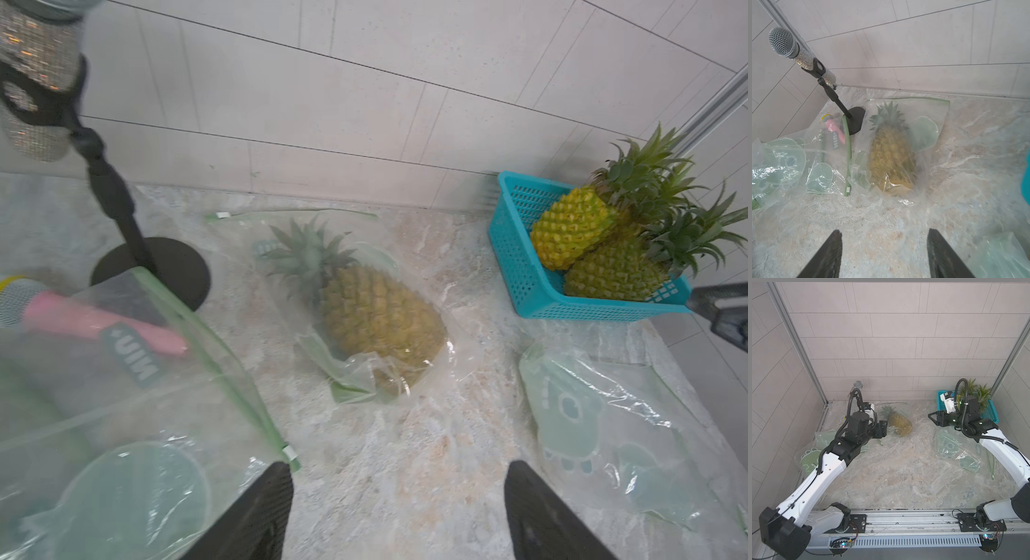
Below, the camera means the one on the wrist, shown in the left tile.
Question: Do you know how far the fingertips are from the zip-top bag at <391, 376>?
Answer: I'd put it at 7.9 inches.

